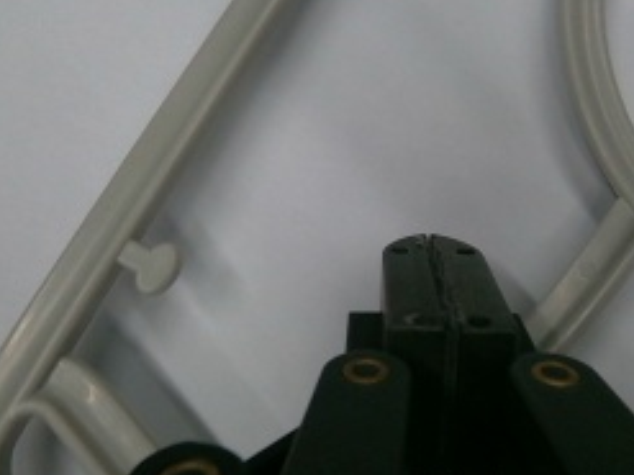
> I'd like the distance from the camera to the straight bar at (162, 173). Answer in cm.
About 12.0cm
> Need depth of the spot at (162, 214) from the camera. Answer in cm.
About 12.3cm
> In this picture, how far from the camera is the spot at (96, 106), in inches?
About 5.1in
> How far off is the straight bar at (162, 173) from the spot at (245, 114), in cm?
About 2.2cm
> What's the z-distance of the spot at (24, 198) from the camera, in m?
About 0.126m
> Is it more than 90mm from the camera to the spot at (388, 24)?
Yes
